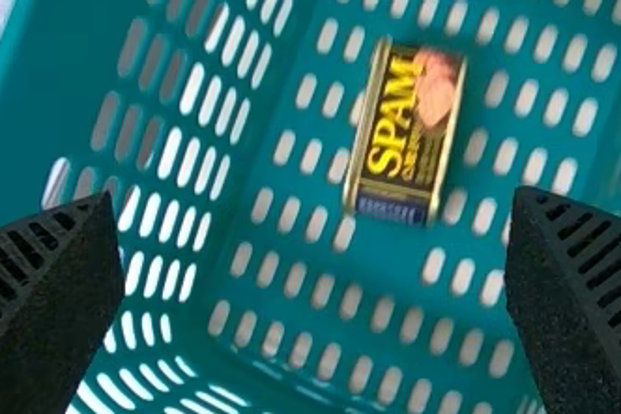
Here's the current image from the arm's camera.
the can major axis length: 9.5 centimetres.
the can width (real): 4.9 centimetres.
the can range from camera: 38.9 centimetres.
